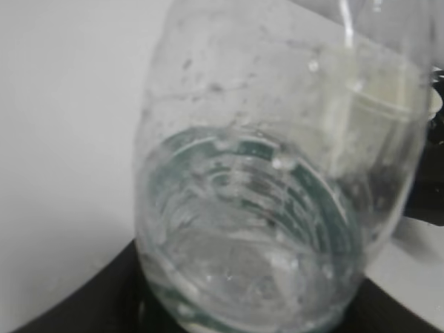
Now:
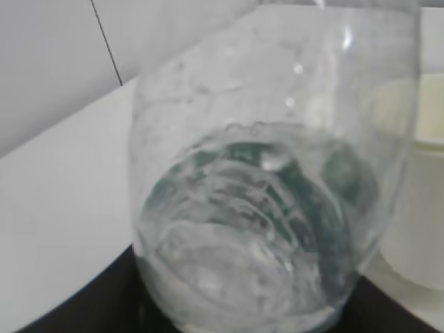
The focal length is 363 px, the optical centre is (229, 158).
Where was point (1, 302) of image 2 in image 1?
out of view
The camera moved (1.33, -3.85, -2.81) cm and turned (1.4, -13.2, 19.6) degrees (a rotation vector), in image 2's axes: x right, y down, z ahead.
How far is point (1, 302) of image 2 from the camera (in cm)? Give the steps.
Match in image 1: out of view, so can't triangulate
Depth by eye ~ 18.5 cm
